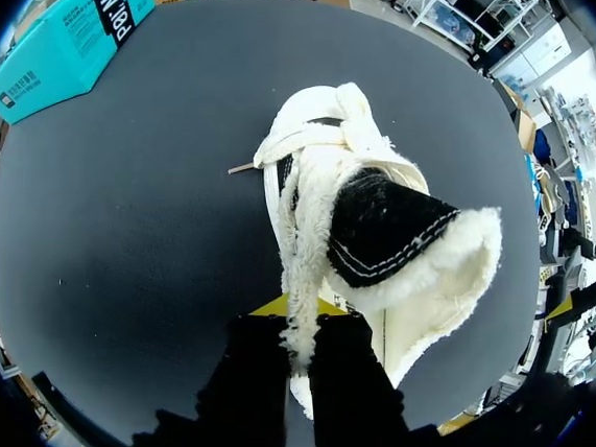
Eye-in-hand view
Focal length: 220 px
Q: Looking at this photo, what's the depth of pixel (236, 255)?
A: About 0.16 metres.
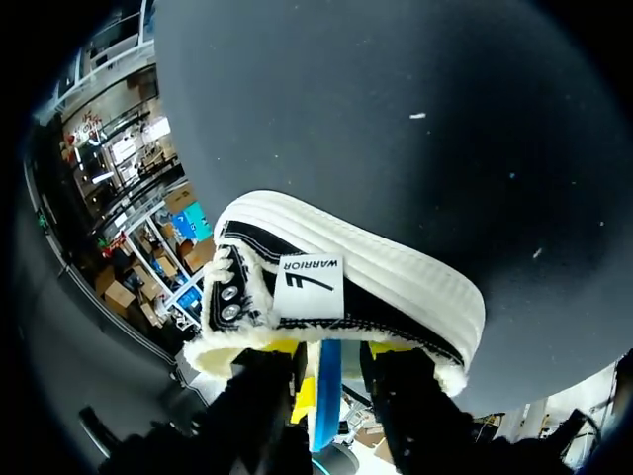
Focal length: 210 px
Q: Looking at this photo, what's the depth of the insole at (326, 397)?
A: About 0.09 metres.
